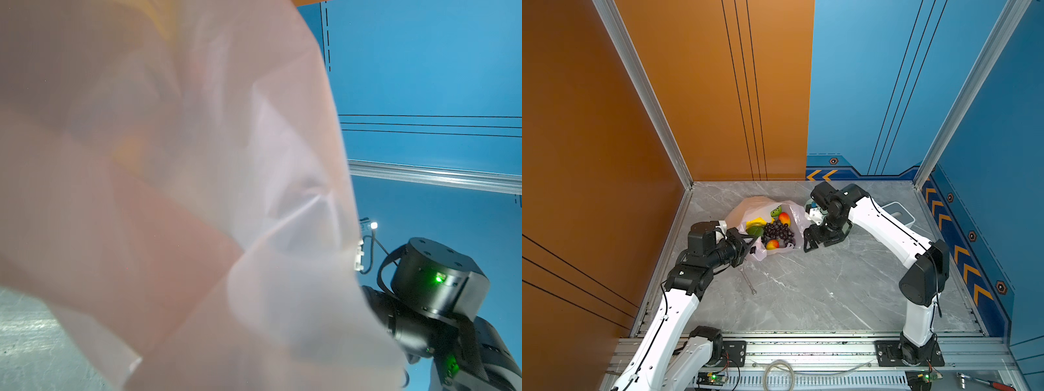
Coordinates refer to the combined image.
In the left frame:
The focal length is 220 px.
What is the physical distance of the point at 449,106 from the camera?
55.6cm

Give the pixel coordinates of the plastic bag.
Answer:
(159,203)

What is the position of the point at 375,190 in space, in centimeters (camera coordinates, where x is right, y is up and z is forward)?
(44.4, 1.7, 84.6)

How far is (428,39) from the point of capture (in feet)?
1.452

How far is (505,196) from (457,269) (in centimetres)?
77.6

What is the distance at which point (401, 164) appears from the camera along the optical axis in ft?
2.664

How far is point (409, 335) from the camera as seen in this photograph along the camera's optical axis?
0.231 meters

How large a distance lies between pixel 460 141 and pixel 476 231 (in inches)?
11.01

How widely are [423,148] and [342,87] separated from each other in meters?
0.342

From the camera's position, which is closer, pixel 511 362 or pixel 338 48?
pixel 511 362

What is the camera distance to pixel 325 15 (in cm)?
46.1

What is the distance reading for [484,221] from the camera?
695mm

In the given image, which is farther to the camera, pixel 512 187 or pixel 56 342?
pixel 512 187

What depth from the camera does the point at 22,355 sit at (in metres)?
0.213

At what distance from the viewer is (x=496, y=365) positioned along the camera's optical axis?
20.1 centimetres

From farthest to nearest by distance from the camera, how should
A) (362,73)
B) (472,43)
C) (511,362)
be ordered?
(362,73) → (472,43) → (511,362)

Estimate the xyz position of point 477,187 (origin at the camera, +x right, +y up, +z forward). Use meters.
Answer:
(0.733, 0.024, 0.733)

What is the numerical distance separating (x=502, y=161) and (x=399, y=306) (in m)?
0.733
